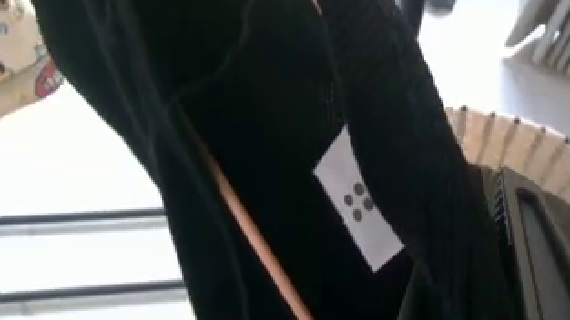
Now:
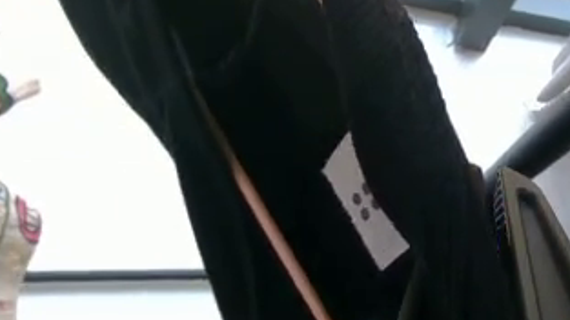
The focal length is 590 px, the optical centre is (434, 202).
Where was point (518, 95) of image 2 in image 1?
[484, 46]
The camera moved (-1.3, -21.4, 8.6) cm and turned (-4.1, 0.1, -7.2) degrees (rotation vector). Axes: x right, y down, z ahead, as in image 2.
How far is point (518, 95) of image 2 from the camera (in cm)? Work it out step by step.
Same point in image 1: (484, 46)
Lens distortion: small
Corrected for the turn = (484, 46) rotated by (4.1, -0.1, 7.2) degrees = (506, 8)
Parallax in y = 8 - 95 = -87 px
Pixels from centre = 8 - 202 = -194 px
Depth = (focal length * move down - pixels from centre * move ahead) / parallax = (590 * (-21.4) - (-194) * 8.6) / (-87) = (-12626 - (-1668.4)) / (-87) = -10957.6 / (-87) = 125.9 cm
